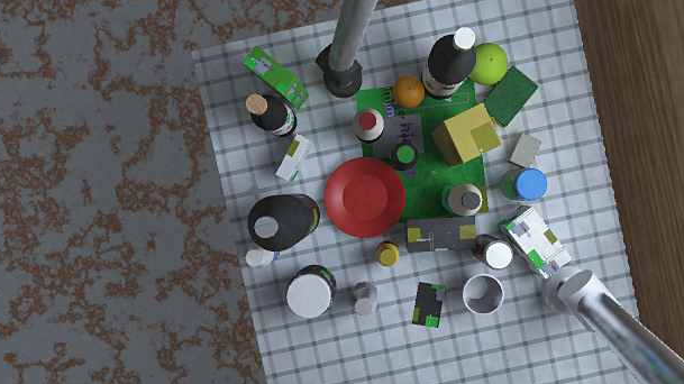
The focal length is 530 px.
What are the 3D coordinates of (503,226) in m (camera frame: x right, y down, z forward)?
(0.306, 0.065, 0.985)

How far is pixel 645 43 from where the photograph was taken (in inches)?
37.45

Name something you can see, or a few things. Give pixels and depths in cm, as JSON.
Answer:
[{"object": "jar", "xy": [311, 291], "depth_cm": 95.9}, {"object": "box", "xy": [294, 158], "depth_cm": 100.1}, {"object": "bottle", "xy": [260, 256], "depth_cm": 93.4}]

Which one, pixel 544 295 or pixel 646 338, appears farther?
pixel 544 295

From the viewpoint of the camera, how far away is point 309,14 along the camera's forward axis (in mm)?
1993

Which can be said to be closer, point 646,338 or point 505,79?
point 646,338

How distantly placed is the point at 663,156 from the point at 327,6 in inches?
53.67

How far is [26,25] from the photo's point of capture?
2.063 meters

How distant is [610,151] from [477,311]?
52.5 cm

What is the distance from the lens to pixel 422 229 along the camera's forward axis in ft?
3.205

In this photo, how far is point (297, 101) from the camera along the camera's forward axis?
100.8cm

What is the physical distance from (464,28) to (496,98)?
297 millimetres

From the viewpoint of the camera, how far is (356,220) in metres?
1.054

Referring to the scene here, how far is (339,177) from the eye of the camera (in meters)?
1.049

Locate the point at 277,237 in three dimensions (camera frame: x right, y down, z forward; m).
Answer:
(-0.093, 0.067, 0.792)

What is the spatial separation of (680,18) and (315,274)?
75.1 centimetres

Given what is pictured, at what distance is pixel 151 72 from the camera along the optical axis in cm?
203.4
